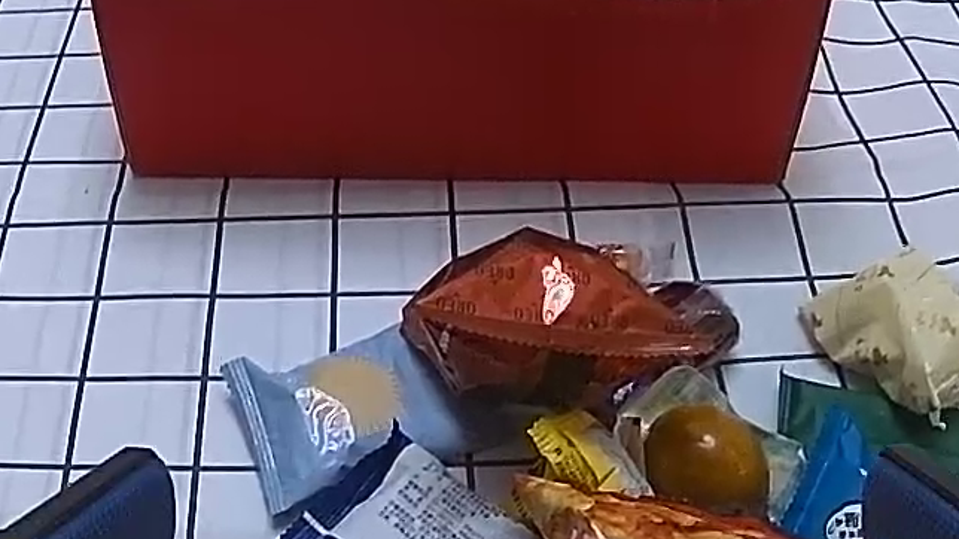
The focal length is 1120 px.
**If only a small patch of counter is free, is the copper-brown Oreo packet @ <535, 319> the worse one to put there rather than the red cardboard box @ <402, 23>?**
no

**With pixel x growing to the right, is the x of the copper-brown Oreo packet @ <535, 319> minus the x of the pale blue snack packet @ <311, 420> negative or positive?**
positive

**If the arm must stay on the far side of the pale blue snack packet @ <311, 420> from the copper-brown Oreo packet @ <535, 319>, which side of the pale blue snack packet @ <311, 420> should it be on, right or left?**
left

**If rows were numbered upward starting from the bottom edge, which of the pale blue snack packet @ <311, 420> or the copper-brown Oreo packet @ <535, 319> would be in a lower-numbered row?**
the pale blue snack packet

